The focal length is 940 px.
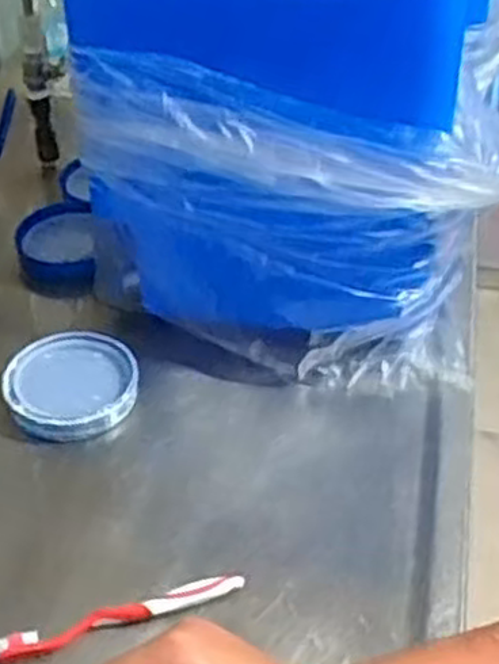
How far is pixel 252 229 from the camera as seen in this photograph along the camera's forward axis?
0.809m

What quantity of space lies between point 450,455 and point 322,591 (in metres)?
0.177

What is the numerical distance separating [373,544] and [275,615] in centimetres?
10.4

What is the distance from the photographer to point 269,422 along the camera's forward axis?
0.864m

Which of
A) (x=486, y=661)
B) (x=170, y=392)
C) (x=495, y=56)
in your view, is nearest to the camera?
(x=486, y=661)

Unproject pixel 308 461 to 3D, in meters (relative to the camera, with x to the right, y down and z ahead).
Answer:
(0.051, 0.113, 0.830)

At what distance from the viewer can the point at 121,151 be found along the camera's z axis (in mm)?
796

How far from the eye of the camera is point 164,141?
0.782 m

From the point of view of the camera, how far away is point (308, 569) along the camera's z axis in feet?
2.379

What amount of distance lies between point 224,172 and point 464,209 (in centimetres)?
21.0

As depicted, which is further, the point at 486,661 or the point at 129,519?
the point at 129,519

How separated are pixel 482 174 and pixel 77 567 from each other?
45.8cm

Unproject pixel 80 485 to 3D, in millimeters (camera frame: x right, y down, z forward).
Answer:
(-145, 132, 797)

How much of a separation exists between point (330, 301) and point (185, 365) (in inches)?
6.07

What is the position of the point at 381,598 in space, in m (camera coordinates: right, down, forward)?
(0.097, 0.197, 0.707)

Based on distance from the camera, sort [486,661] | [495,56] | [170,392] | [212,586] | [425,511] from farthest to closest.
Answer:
[495,56] → [170,392] → [425,511] → [212,586] → [486,661]

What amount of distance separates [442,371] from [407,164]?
0.209 meters

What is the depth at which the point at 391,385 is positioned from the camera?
0.887m

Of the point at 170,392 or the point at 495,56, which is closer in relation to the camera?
the point at 170,392

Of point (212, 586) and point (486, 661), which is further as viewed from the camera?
point (212, 586)

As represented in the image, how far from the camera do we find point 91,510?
786 millimetres

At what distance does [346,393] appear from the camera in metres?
0.883

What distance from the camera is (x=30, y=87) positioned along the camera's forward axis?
3.725 feet
